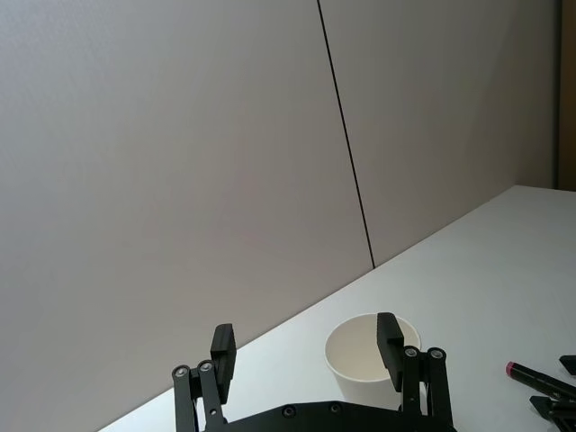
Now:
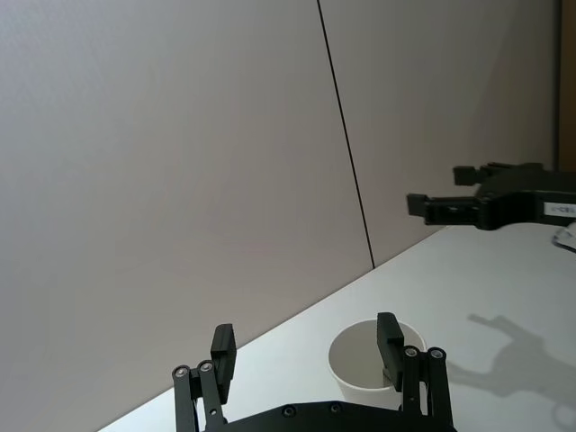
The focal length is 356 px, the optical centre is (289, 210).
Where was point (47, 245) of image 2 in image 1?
[47, 244]
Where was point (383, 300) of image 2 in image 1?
[384, 299]
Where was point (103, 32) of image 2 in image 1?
[102, 32]
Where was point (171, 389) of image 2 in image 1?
[171, 389]
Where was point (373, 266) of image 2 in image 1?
[374, 266]
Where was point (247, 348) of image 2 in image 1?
[248, 348]
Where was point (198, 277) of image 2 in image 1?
[198, 276]
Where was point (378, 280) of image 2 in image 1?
[378, 279]
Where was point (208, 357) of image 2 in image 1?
[208, 357]
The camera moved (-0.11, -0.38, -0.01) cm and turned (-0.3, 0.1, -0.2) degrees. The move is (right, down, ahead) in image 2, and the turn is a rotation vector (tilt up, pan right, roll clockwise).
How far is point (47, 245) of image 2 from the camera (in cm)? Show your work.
Same point in image 1: (47, 244)
Lens distortion: small
Without the rotation = (47, 244) rotated by (0.3, -0.1, 0.2) degrees = (46, 241)
Disparity in y = 241 − 245 = -4 px, too small to triangulate
Estimated depth ≈ 38.2 cm
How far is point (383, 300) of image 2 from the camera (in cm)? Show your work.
Same point in image 1: (384, 299)
Lens distortion: small
Without the rotation = (384, 299) rotated by (0.3, -0.1, 0.2) degrees = (383, 297)
Disparity in y = 297 − 300 = -3 px, too small to triangulate
Estimated depth ≈ 54.1 cm
